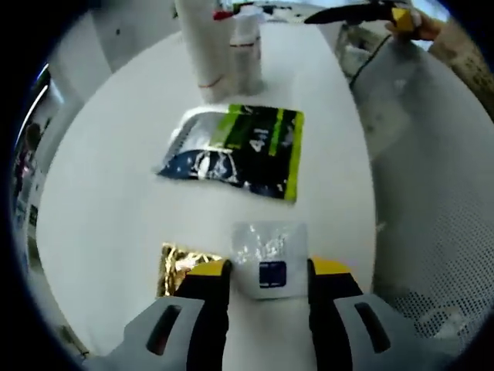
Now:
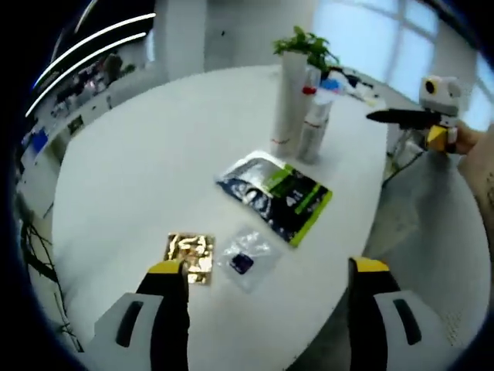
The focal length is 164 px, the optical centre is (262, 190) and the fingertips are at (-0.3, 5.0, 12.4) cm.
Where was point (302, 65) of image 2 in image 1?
out of view
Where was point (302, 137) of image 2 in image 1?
[236, 65]
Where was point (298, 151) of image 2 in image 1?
[238, 85]
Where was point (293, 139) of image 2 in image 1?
[226, 75]
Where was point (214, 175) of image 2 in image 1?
[151, 167]
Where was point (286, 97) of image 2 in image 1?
[196, 29]
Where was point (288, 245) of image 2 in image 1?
[284, 202]
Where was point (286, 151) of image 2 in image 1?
[224, 92]
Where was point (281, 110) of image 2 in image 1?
[195, 46]
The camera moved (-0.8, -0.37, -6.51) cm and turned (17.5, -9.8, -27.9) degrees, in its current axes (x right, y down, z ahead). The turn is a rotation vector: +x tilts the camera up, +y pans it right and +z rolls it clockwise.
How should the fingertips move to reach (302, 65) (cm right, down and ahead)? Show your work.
In image 1: out of view, so can't triangulate
Estimated depth ≈ 18.7 cm
Right of the camera ≈ 6.0 cm
Down from the camera ≈ -18.6 cm
From the fingertips = (right, down, depth) - fingertips = (6.0, -18.6, 18.7) - (-0.3, 5.0, 12.4) = (6.3, -23.6, 6.3) cm
Between the fingers? no
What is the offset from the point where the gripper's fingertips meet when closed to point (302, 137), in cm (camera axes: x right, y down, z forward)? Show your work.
In image 1: (236, 65)
Lens distortion: too large to triangulate
Estimated depth ≈ 25.9 cm
Right of the camera ≈ 6.8 cm
Down from the camera ≈ -8.7 cm
From the fingertips = (right, down, depth) - fingertips = (6.8, -8.7, 25.9) - (-0.3, 5.0, 12.4) = (7.1, -13.7, 13.5) cm
Between the fingers? no
